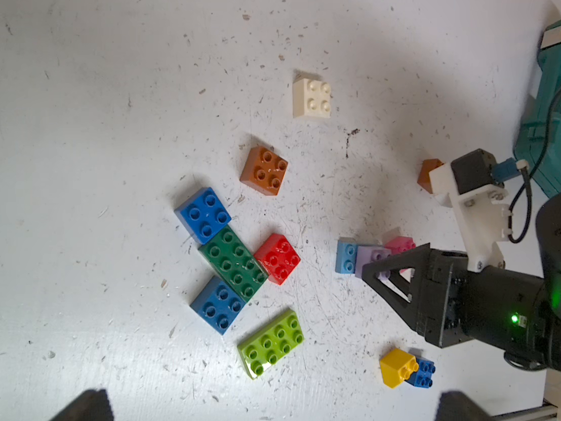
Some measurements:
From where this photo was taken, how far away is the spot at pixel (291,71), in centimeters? ~32.9cm
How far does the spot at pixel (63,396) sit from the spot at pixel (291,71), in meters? ~0.313m
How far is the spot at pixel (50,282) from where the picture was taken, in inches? ~9.0in
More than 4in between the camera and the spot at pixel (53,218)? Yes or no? Yes
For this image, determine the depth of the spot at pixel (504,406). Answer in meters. ~0.569m
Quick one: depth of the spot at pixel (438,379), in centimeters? ~46.7cm
